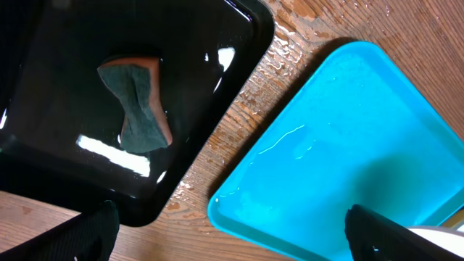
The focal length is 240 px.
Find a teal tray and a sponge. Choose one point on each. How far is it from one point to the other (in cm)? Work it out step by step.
Teal tray: at (348, 145), depth ≈ 32.4 cm
Sponge: at (136, 105), depth ≈ 21.7 cm
Difference in the image plane ≈ 25.2 cm
Depth difference = 32.4 − 21.7 = 10.7 cm
Distance = √(difference in the image plane² + depth difference²) = √(25.2² + 10.7²) = 27.4 cm
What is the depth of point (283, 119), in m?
0.287
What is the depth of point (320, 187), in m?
0.349
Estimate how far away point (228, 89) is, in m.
0.249
